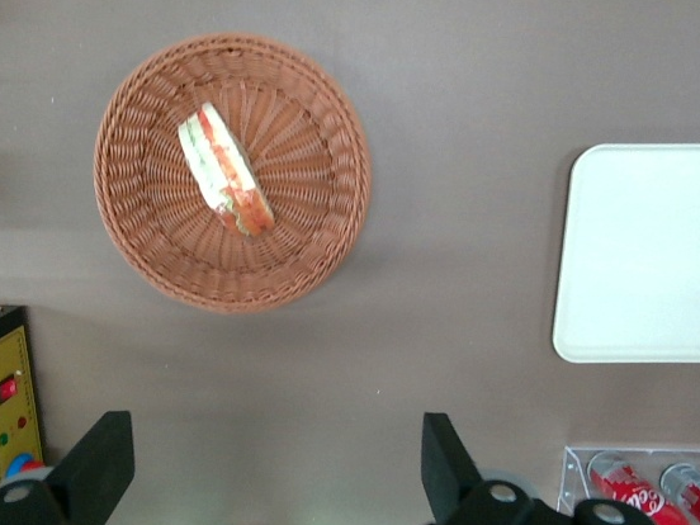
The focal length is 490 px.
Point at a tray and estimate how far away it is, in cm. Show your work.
Location: (646, 252)
Endpoints: (635, 145), (635, 362)
Span in the image = 362 − 145 = 217 px
Physical span ≈ 27.0 cm
Depth = focal length × physical span / span in the image = 490 × 27.0 / 217 = 61.0 cm
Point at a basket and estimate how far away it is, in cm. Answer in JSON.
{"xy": [316, 225], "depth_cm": 57.4}
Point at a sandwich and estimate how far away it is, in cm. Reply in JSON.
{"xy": [225, 170], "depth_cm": 46.6}
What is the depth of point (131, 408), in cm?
64.9
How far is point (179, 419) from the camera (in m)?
0.651
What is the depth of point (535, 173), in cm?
57.1
